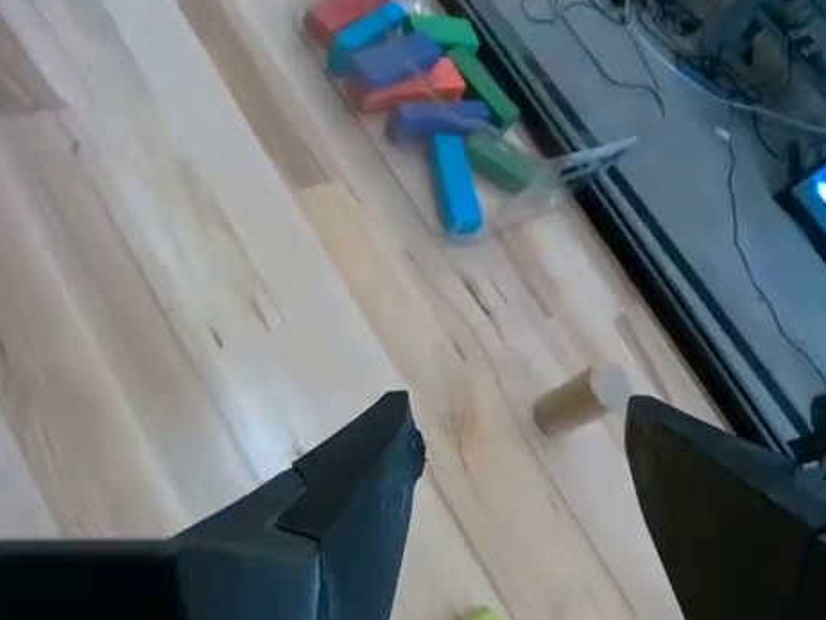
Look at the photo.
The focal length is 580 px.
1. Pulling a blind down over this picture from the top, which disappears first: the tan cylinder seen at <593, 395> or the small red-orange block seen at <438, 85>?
The small red-orange block.
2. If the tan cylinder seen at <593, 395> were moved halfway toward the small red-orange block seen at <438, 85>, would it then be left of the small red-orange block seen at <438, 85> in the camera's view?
No.
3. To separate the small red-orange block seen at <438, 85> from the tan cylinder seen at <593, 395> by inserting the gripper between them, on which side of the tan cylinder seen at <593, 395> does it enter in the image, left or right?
Left.
